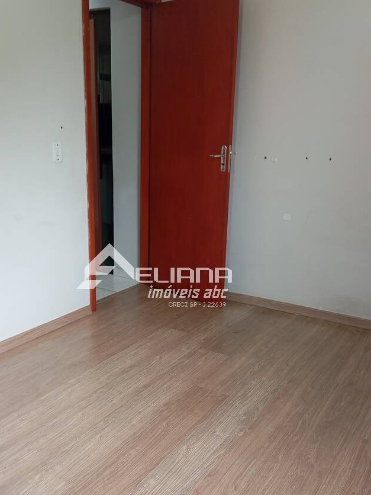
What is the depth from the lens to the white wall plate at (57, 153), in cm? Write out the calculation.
Edges: (56, 141), (57, 163)
True size across the view ≈ 12.7 cm
Apparent size = √((57 - 56)² + (163 - 141)²) = 22 px
Focal length ≈ 520 px
Depth = focal length × true size / apparent size = 520 × 12.7 / 22 = 300.2 cm
